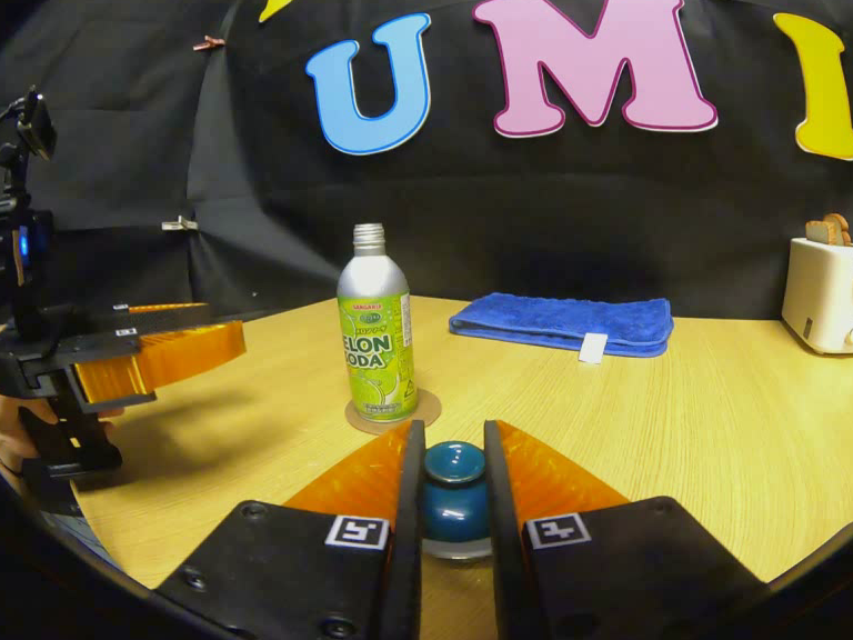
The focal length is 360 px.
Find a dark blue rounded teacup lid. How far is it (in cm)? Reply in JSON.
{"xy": [452, 459], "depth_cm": 10.7}
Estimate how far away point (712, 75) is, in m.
0.347
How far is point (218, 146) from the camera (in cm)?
90.1
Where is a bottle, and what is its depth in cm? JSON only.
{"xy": [373, 290], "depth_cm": 29.2}
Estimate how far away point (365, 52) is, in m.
0.627
